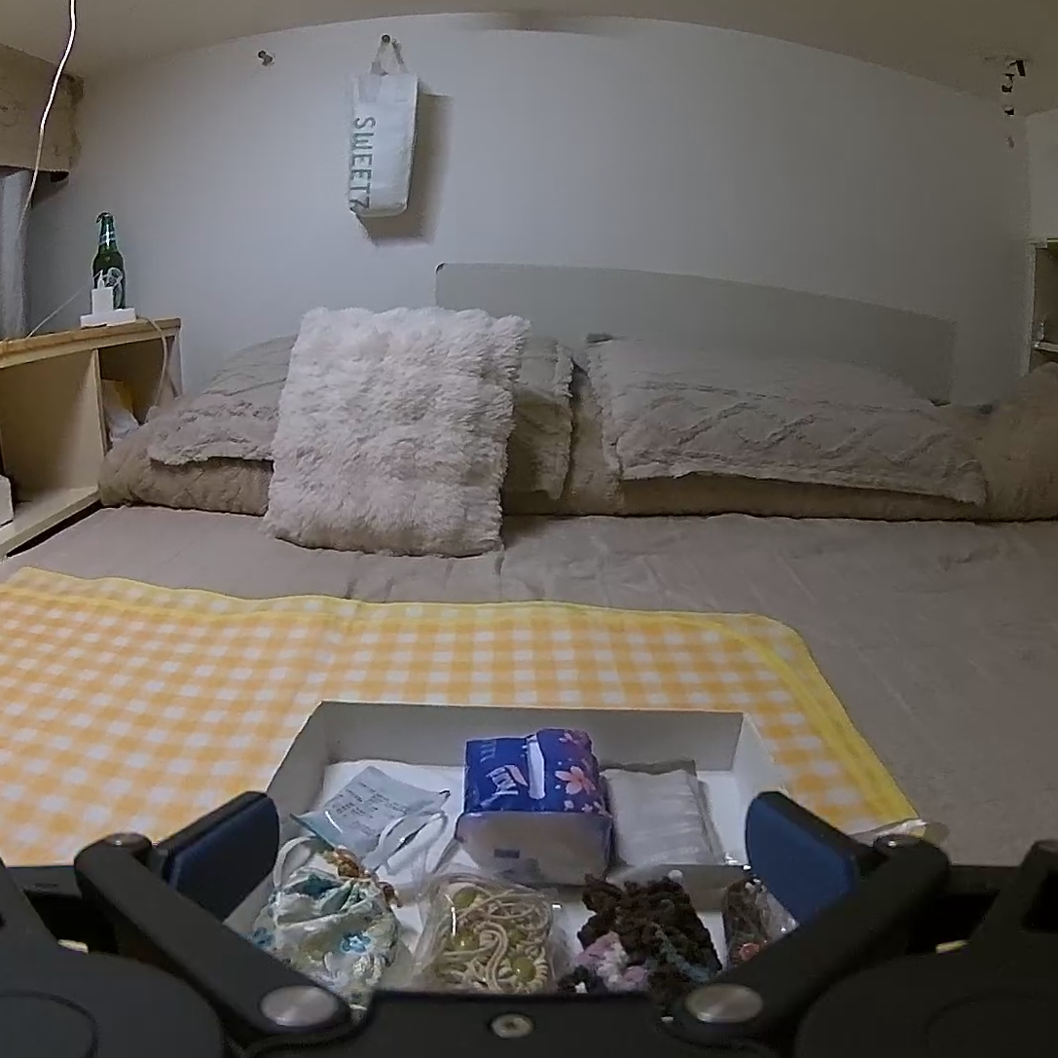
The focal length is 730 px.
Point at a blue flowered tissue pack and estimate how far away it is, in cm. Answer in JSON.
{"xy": [537, 815], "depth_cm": 39.0}
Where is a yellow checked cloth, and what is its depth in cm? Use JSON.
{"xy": [99, 705], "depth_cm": 58.0}
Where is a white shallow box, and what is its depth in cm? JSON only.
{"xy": [418, 744], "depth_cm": 52.9}
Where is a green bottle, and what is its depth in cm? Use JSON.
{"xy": [110, 265], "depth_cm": 122.9}
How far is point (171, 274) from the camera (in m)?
1.304
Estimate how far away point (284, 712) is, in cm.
60.6
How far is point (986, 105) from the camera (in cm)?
110.8
